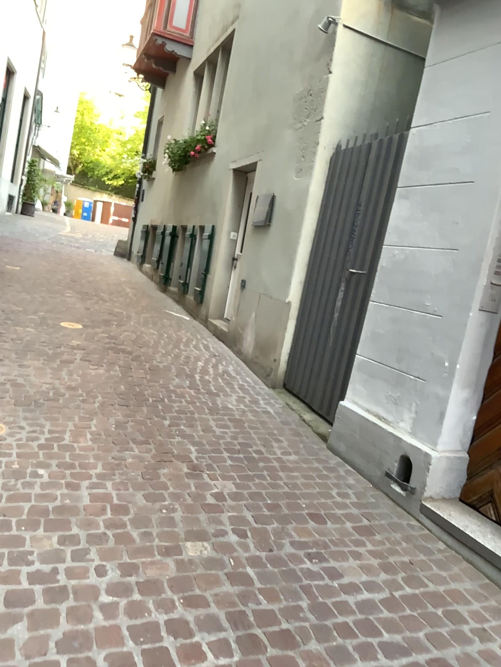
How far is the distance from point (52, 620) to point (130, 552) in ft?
1.42

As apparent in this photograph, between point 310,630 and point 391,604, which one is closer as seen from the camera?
point 310,630

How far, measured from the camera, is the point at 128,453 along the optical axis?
9.77 feet

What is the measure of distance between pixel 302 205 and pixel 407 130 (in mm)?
1267

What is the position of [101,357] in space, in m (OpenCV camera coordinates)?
(-1.23, 0.26, 4.64)

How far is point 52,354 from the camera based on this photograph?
4.46m

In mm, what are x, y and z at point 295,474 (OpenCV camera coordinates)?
(254, 833, 3135)

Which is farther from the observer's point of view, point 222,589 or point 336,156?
point 336,156

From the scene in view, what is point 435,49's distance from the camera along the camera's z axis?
3250 mm

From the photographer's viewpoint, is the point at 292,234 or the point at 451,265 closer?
the point at 451,265

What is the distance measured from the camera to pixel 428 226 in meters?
3.11

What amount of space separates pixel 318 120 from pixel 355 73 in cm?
46

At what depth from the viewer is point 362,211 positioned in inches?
158

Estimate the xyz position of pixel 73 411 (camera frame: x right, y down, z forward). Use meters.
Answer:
(-1.08, 0.52, 3.40)

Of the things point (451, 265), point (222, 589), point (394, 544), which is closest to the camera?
point (222, 589)

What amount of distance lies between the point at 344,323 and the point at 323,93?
6.61ft

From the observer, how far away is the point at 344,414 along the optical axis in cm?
356

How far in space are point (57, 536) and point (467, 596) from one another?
1642 mm

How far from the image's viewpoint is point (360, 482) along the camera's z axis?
10.4 ft

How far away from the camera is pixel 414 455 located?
9.51ft

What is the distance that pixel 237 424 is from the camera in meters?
3.77

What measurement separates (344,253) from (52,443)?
2.42 metres

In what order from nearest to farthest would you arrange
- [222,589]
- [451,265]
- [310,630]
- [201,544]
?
[310,630]
[222,589]
[201,544]
[451,265]
